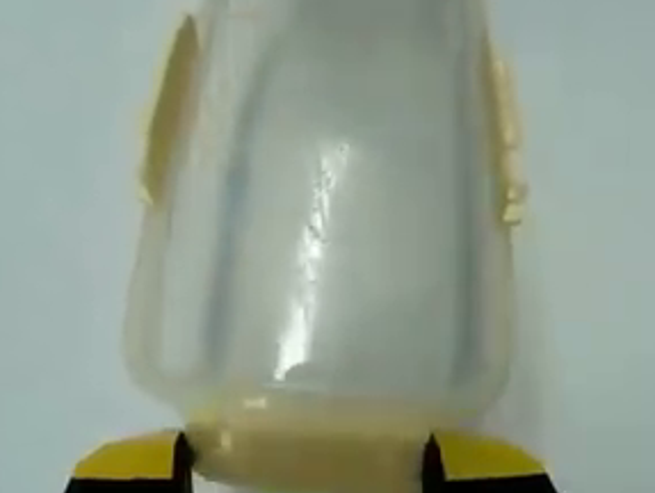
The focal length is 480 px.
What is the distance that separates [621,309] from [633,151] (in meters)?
0.079

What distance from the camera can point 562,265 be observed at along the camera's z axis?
0.190m

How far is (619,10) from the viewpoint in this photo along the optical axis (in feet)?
0.743

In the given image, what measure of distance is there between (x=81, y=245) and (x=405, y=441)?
181 millimetres

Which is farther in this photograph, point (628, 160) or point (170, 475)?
point (628, 160)

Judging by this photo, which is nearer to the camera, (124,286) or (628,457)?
(628,457)

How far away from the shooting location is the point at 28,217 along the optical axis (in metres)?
0.225

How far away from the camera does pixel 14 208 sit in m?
0.228

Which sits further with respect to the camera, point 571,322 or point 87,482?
point 571,322

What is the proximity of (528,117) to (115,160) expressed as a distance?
206 mm

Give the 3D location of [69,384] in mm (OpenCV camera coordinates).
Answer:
(-118, 66, 196)

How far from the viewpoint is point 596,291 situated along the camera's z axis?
7.27 inches

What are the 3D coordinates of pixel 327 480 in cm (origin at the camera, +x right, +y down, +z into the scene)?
(0.0, 6.0, 11.4)

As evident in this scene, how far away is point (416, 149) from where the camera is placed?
0.590ft

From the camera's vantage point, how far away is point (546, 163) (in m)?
0.204

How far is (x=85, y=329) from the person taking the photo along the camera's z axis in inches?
7.99

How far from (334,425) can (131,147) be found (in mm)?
181
